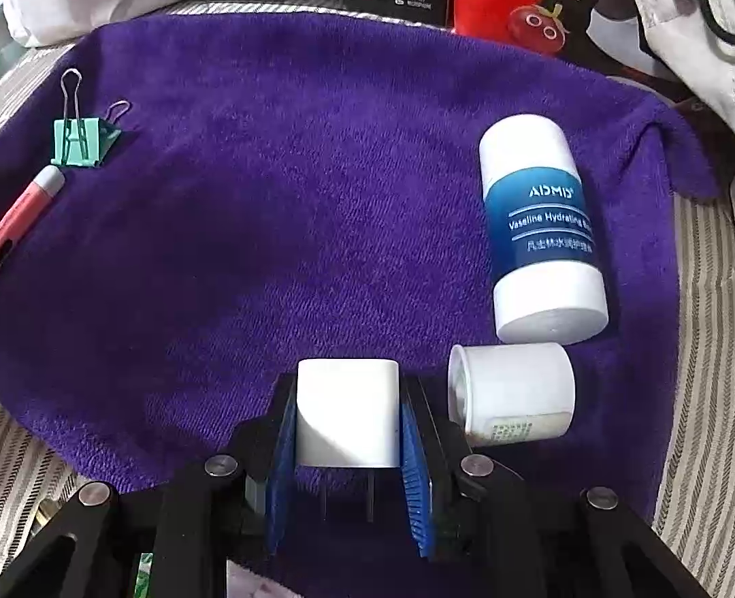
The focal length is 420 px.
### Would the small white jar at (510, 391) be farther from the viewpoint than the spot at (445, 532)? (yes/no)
Yes

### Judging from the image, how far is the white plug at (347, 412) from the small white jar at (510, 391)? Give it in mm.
~42 mm

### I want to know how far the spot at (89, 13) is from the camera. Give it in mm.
~228 mm

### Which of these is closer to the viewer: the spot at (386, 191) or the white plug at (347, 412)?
The white plug at (347, 412)

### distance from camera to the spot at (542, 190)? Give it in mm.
~118 mm

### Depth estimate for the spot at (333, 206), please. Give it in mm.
~160 mm

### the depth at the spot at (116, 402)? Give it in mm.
~130 mm

